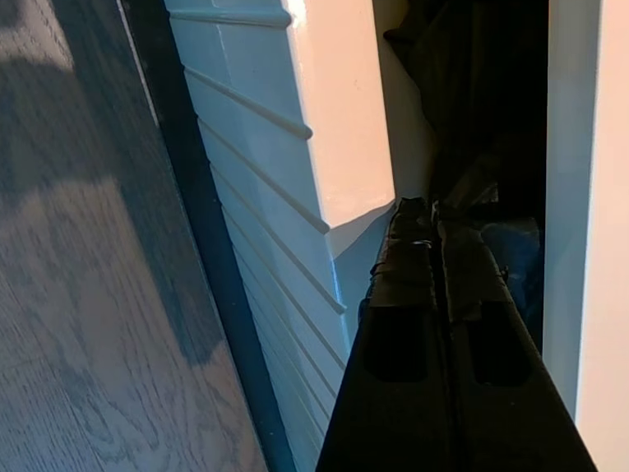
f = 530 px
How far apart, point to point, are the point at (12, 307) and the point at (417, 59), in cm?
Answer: 45.5 cm.
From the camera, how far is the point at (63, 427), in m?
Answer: 0.571 m.
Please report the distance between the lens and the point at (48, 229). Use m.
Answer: 0.501 m.
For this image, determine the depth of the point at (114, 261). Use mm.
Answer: 532 mm.
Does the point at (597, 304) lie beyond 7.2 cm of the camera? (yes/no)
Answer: Yes.
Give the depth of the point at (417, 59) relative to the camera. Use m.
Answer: 0.213 m.
